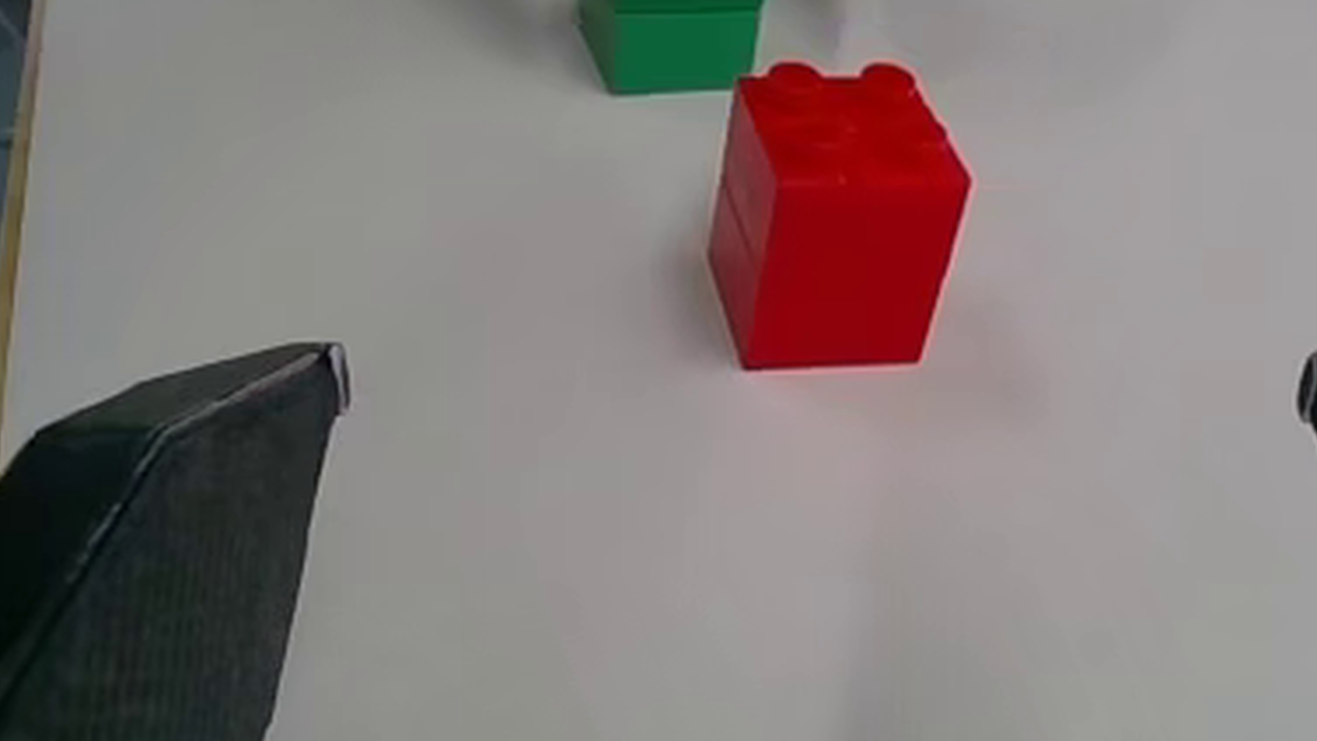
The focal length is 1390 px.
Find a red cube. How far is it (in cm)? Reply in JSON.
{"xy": [843, 190], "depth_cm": 20.4}
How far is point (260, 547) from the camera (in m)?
0.09
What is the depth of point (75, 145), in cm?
24.6
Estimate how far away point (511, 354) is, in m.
0.22
